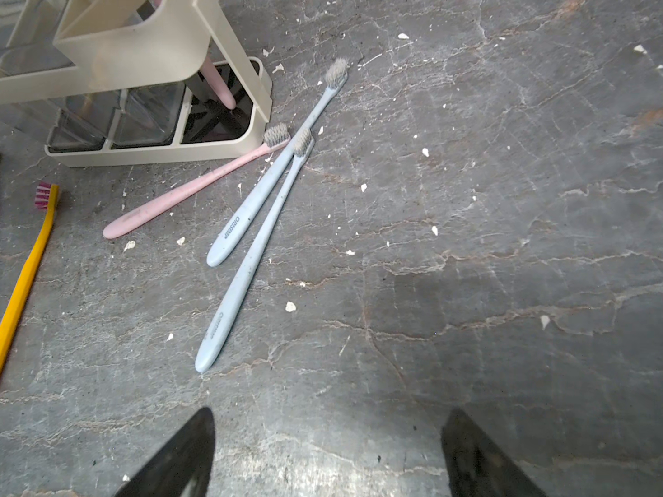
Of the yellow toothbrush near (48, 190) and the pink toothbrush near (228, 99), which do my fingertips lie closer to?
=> Weighing the yellow toothbrush near (48, 190) against the pink toothbrush near (228, 99), the one closer to the hand is the pink toothbrush.
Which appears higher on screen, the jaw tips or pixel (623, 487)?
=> The jaw tips are higher in the photo.
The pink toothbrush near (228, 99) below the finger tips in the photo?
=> No.
